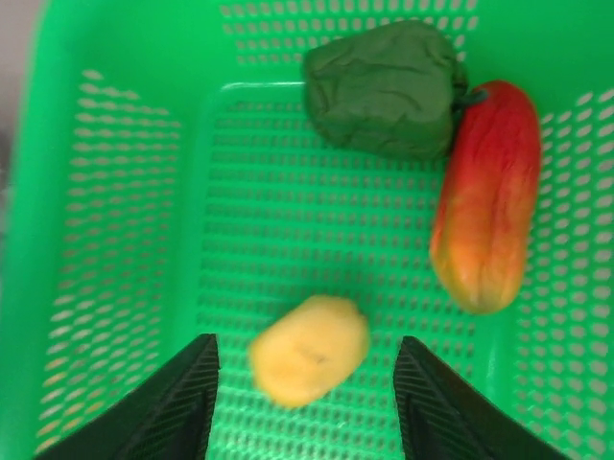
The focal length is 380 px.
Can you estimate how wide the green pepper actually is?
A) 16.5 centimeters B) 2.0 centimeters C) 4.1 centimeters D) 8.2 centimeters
D)
